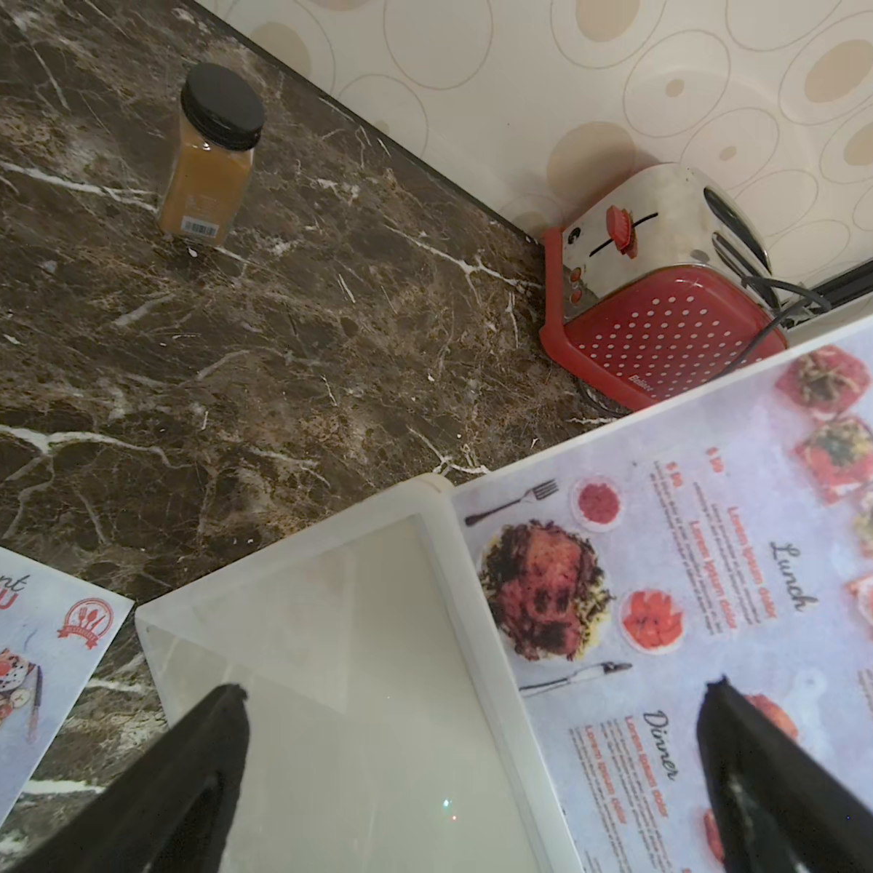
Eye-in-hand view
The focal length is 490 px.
Please state the horizontal and vertical adjustment that aligns the gripper's axis with the whitish menu holder near 396,765. I need it in mm. Use a full sentence.
Depth aside, aligning with the whitish menu holder near 396,765 needs a move of 27 millimeters to the left and 95 millimeters down.
The spice jar near 221,107 sits on which side of the fingers, left or right? Use a full sentence.
The side of the gripper that the spice jar near 221,107 is on is the left.
Would moving the gripper 170 millimeters in its pointing direction leave it still before the spice jar near 221,107? (Y/N)
Y
How far should the end effector advance along its axis to be level with the whitish menu holder near 396,765, in mm? Use a full sentence.
Moving straight along its axis, the tool tip reaches the level of the whitish menu holder near 396,765 after 48 millimeters.
